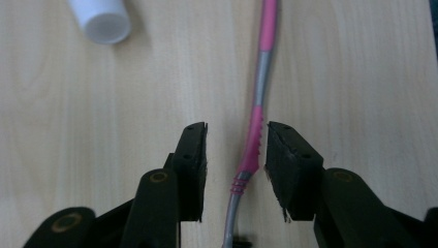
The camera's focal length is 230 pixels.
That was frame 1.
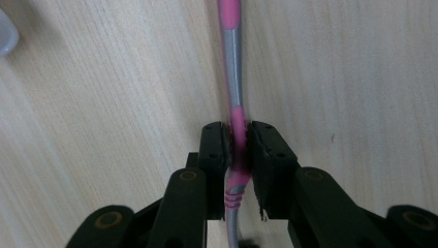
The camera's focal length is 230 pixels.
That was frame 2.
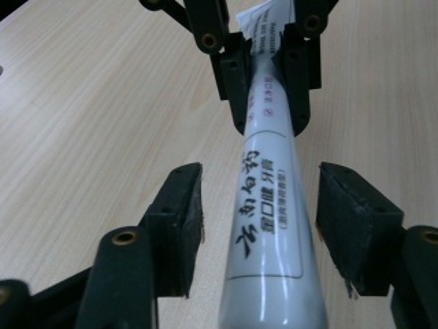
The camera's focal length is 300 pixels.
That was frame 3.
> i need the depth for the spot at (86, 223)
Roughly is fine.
around 190 millimeters
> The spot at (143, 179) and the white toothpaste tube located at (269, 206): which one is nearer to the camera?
the white toothpaste tube located at (269, 206)
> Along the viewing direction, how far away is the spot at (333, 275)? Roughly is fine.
around 141 millimeters
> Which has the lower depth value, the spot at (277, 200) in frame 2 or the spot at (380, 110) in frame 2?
the spot at (277, 200) in frame 2
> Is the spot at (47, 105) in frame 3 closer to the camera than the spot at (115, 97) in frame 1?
nope
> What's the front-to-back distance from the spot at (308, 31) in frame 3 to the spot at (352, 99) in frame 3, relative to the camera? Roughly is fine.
around 118 millimeters
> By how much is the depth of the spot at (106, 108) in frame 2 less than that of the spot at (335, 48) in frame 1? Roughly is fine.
23 millimeters
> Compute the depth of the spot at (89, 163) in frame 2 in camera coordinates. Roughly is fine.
around 113 millimeters
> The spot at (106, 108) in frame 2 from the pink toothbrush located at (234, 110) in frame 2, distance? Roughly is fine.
around 62 millimeters
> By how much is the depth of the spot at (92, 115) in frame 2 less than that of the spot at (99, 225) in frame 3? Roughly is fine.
80 millimeters
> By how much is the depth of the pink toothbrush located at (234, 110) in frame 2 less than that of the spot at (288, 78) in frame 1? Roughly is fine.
37 millimeters
